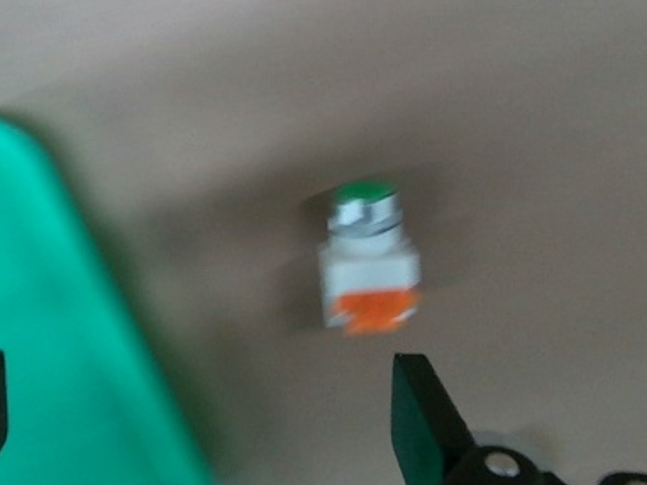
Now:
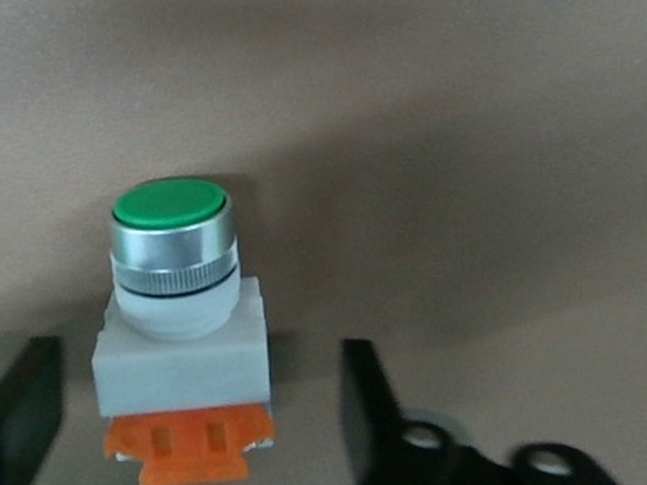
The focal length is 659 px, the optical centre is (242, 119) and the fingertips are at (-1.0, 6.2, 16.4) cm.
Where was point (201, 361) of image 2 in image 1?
[379, 268]
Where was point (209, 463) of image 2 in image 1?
[379, 321]
